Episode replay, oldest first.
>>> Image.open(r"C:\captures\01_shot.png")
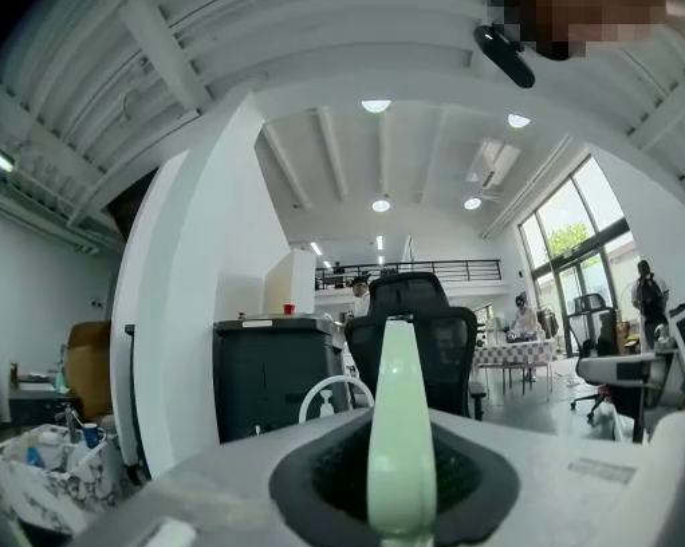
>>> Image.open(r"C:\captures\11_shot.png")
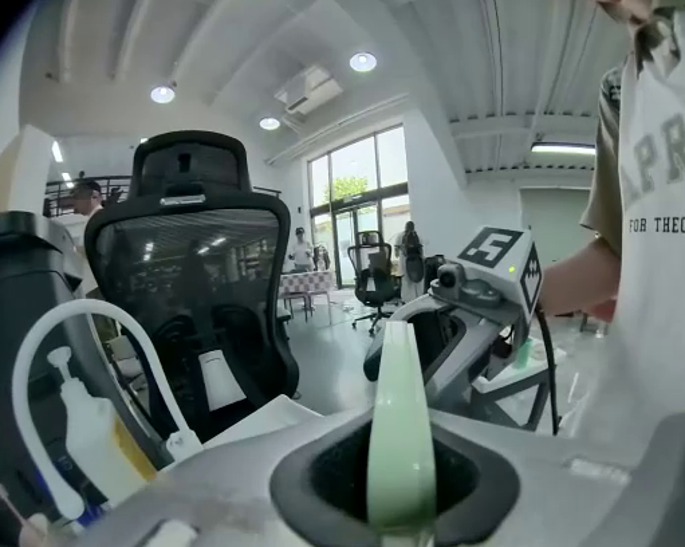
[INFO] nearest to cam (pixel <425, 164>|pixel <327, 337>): pixel <327, 337>
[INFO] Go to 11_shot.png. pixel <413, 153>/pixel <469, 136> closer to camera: pixel <469, 136>
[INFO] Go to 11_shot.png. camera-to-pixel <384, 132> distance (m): 4.85
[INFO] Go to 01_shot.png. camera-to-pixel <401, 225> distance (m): 6.53
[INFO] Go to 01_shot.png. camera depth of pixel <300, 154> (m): 5.46
